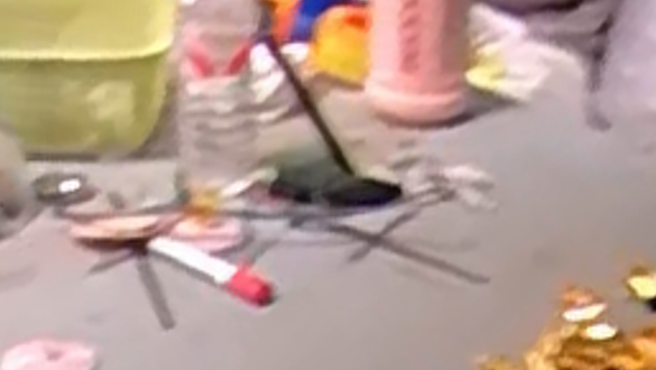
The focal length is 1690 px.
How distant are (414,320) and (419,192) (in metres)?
0.186

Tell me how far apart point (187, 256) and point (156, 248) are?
0.083ft

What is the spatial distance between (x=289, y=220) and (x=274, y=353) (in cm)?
19.0

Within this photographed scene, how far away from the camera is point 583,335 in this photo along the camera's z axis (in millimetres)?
1237

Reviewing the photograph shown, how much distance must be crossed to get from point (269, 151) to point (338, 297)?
0.265 meters

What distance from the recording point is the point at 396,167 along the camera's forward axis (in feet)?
4.980

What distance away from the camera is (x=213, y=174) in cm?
143.9

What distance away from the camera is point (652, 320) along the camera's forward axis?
1.263 m

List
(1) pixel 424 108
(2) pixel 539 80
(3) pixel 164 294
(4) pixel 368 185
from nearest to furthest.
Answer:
(3) pixel 164 294 < (4) pixel 368 185 < (1) pixel 424 108 < (2) pixel 539 80

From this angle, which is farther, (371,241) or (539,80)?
(539,80)

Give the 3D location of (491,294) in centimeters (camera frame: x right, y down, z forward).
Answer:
(13.0, 8.7, 133.9)

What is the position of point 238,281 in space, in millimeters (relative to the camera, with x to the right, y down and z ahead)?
(-69, 75, 1301)

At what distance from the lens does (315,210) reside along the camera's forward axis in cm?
139.9

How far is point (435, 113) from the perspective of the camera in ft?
5.582

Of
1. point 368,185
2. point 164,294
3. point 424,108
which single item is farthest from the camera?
point 424,108

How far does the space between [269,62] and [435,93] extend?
0.751 feet

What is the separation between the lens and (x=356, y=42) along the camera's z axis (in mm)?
1734

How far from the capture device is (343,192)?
1499 mm

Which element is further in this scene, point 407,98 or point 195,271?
point 407,98

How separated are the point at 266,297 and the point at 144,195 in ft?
0.569

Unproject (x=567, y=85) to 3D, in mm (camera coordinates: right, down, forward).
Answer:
(268, -111, 1887)

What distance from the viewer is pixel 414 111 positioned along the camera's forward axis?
172.5 centimetres

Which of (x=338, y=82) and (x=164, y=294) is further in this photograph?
(x=338, y=82)
